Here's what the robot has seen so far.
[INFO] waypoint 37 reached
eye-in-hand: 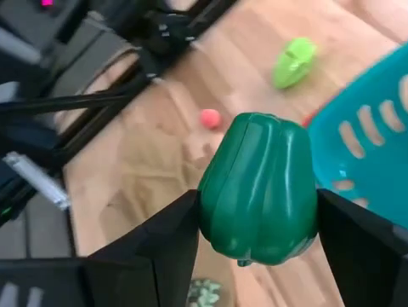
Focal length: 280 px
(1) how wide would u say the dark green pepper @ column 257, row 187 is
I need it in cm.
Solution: about 4.3cm
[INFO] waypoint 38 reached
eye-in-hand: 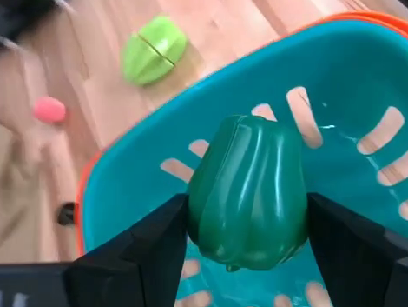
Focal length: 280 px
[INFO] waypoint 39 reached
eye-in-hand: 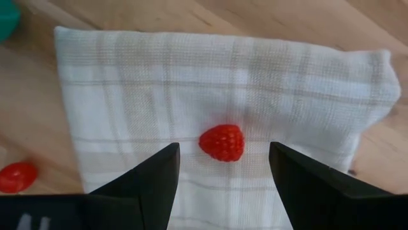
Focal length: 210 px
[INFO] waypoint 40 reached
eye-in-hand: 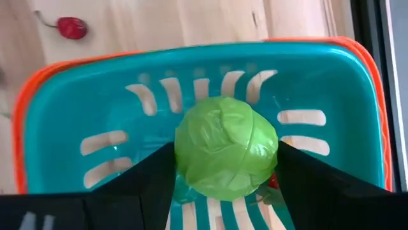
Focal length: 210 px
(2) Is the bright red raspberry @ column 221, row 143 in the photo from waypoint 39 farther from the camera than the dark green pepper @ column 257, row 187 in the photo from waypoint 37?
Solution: yep
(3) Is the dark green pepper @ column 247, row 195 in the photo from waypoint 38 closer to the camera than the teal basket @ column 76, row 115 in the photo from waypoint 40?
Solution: yep
